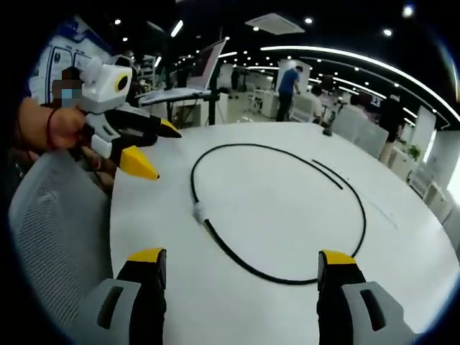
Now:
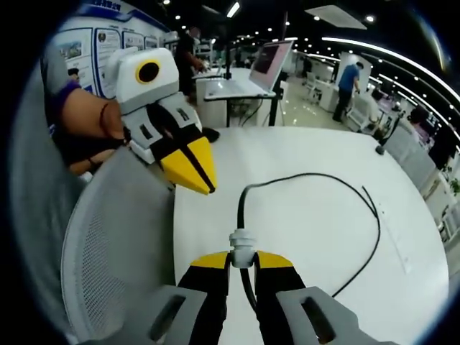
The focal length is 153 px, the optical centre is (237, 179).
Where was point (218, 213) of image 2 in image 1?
[158, 206]
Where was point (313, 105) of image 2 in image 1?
[255, 115]
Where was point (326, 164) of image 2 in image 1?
[274, 146]
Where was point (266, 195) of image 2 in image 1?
[212, 179]
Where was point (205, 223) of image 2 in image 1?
[144, 219]
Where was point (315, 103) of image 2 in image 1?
[257, 113]
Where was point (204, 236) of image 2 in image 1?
[145, 233]
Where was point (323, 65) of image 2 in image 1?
[262, 76]
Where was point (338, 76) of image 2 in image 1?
[277, 83]
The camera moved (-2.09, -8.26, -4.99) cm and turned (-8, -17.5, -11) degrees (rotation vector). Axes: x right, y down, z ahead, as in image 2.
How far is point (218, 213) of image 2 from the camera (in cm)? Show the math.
In image 1: (158, 206)
Lens distortion: too large to triangulate
Depth by eye ≈ 32.5 cm
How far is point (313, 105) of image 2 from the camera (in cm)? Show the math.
In image 1: (255, 115)
Lens distortion: too large to triangulate
Depth by eye ≈ 357.5 cm
